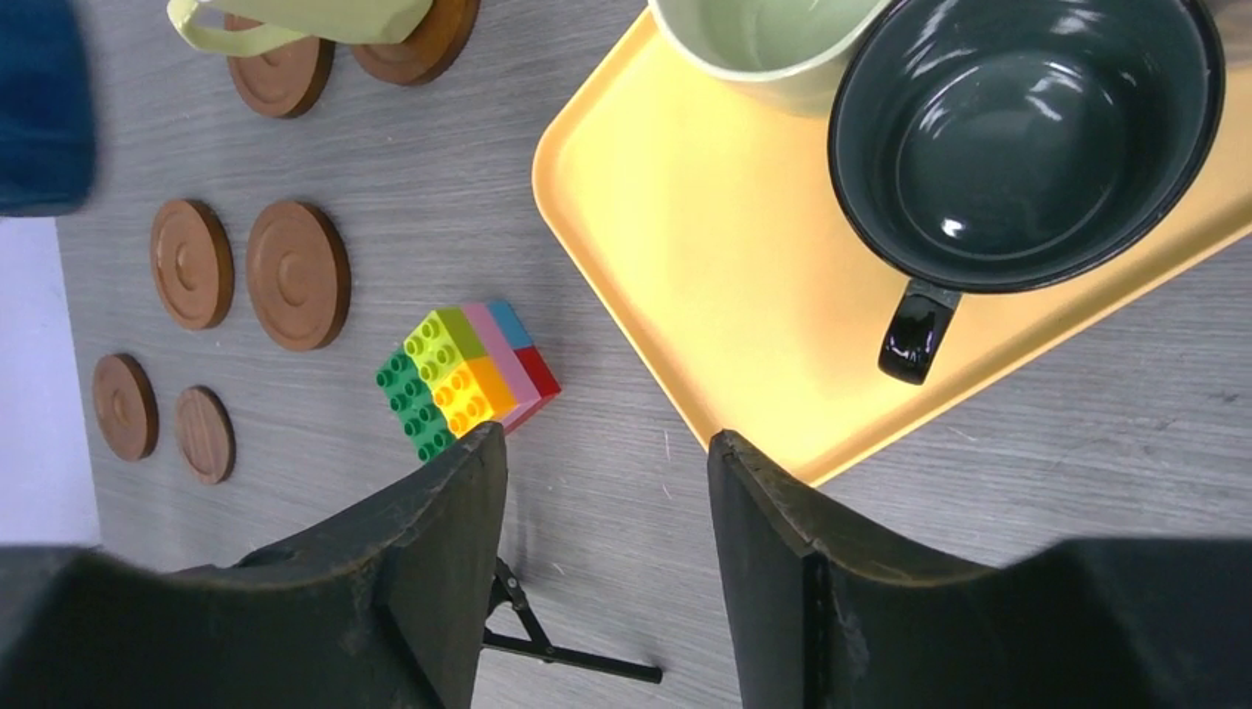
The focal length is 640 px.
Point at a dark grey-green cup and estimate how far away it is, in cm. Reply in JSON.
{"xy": [1028, 110], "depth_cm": 22.7}
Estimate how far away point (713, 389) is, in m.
0.316
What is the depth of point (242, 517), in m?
0.566
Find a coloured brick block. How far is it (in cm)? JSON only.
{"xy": [440, 343], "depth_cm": 32.9}
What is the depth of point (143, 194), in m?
0.571
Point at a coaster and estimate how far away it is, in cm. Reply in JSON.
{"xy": [297, 257], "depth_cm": 45.7}
